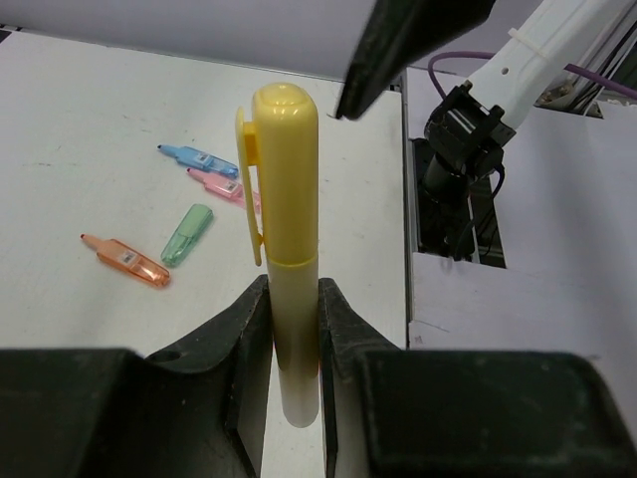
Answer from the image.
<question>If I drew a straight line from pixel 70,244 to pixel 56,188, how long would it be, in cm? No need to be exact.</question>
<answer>Somewhere around 9 cm.</answer>
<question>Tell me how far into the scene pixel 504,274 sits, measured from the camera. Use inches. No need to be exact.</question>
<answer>Looks like 19 in.</answer>
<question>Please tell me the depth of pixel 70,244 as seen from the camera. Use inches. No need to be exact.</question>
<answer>17 in.</answer>
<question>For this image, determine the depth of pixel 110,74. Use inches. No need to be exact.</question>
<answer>Pixel 110,74 sits about 24 in away.</answer>
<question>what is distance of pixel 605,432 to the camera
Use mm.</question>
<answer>Roughly 32 mm from the viewpoint.</answer>
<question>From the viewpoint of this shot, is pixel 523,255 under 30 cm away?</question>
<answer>No</answer>
